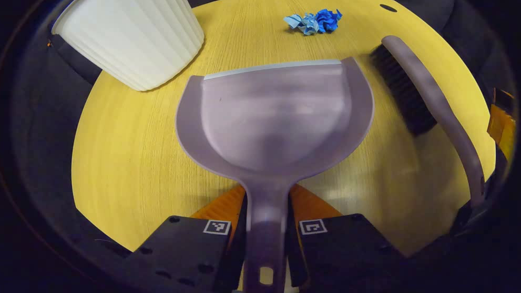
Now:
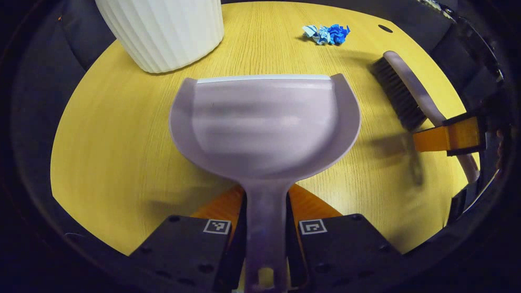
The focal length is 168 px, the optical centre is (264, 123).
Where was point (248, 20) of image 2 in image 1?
[232, 17]
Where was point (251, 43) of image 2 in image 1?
[232, 45]
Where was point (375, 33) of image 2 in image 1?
[375, 15]
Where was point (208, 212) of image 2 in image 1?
on the gripper
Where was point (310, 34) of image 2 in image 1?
[294, 25]
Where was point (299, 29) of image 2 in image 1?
[282, 20]
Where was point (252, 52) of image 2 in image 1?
[232, 55]
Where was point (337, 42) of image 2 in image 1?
[329, 30]
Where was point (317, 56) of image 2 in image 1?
[304, 50]
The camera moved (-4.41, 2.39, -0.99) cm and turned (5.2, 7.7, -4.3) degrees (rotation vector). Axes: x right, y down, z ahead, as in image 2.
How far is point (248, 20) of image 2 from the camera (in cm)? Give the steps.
Match in image 1: (232, 17)
Lens distortion: too large to triangulate
Depth ~ 25.6 cm
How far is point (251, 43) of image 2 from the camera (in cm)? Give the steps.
Match in image 1: (232, 45)
Lens distortion: too large to triangulate
Depth ~ 21.7 cm
